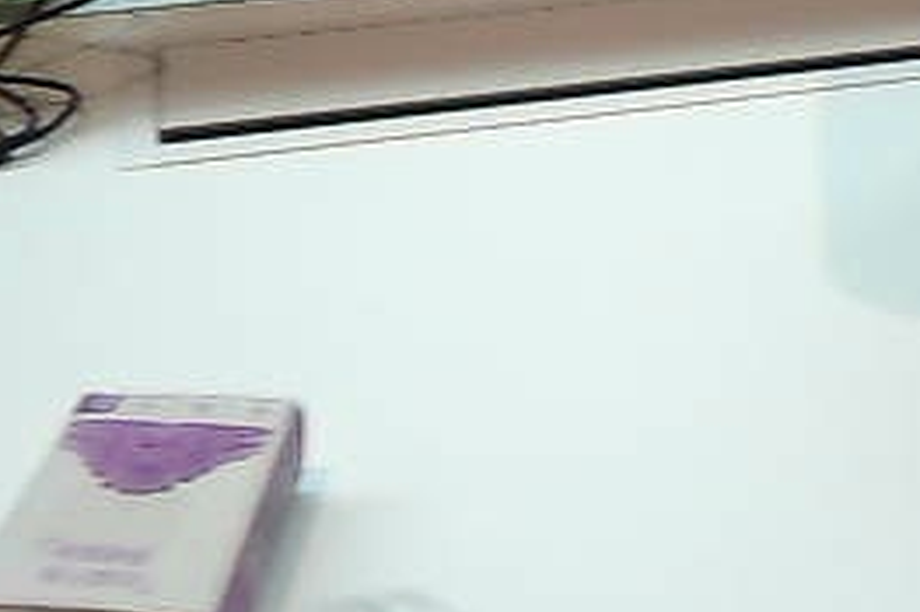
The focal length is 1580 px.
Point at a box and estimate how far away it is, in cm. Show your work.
Position in the image: (110, 596)
Edges: (16, 509), (258, 592)
Span in the image = √((258 - 16)² + (592 - 509)²) = 256 px
Physical span ≈ 5.6 cm
Distance from the camera = focal length × physical span / span in the image = 1580 × 5.6 / 256 = 34.6 cm
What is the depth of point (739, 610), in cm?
35.3
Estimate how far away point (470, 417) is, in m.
0.414
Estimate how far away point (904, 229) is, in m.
0.504
